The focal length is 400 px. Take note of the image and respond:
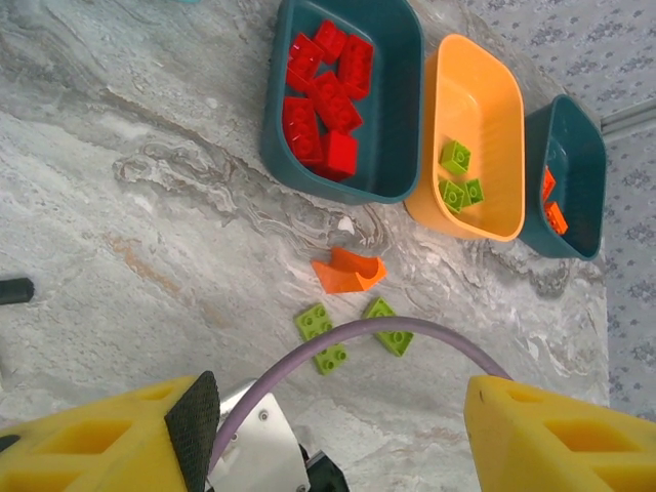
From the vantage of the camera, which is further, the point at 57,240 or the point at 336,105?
the point at 336,105

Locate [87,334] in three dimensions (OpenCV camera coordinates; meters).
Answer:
(-0.181, 0.065, 0.293)

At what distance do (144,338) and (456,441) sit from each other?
375 mm

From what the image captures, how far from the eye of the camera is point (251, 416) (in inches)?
8.90

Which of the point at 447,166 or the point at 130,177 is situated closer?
the point at 130,177

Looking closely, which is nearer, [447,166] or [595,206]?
[447,166]

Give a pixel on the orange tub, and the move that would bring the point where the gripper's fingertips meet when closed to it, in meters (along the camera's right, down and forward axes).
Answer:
[487,103], offset (0.217, -0.238, 0.473)

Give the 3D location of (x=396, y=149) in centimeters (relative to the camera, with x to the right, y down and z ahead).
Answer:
(6.9, -10.7, 44.2)

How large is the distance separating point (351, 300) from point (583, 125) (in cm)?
52.0

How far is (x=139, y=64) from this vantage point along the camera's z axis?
34.0 cm

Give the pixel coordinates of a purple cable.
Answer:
[451,339]

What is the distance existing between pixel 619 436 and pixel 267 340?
1.073 feet

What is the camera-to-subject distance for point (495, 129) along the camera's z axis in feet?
1.82

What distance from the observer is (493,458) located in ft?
0.25

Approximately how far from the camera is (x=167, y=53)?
0.35 m

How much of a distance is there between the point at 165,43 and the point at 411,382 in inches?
16.62

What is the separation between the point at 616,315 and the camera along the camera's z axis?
777mm

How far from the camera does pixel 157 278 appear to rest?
0.33 metres

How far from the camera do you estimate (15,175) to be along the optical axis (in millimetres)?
283
